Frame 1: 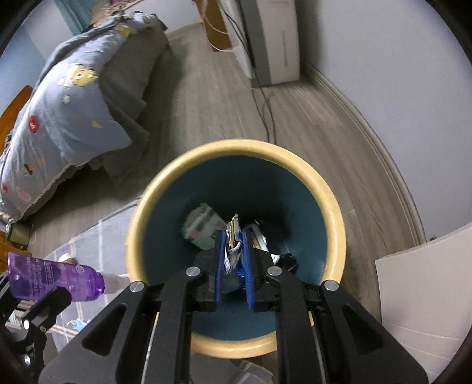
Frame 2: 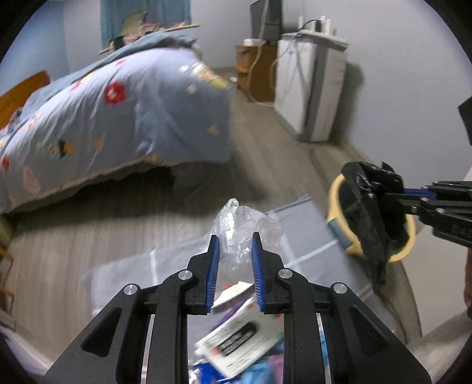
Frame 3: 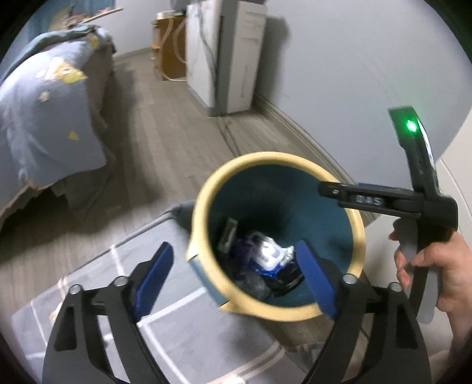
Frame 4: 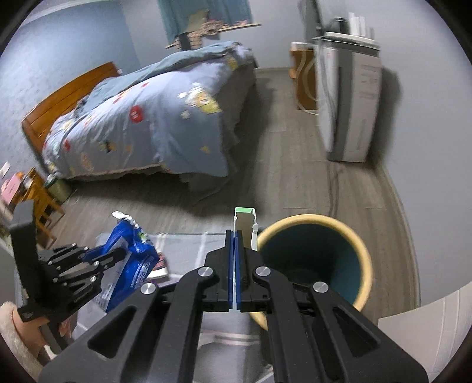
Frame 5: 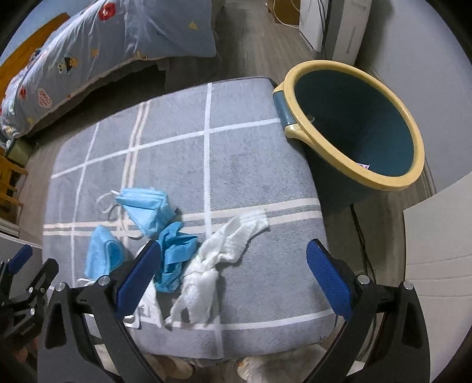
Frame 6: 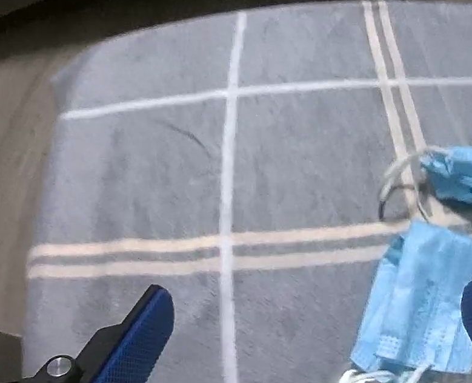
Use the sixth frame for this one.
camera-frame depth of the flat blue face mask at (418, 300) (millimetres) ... 154
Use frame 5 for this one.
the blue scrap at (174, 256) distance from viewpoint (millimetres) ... 152
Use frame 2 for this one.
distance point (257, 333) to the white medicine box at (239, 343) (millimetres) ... 28
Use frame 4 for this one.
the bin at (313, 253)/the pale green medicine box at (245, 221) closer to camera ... pale green medicine box
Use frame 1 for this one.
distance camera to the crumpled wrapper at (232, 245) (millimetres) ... 122
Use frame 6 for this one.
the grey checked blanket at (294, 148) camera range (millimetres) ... 244
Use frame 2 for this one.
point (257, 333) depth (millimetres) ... 187
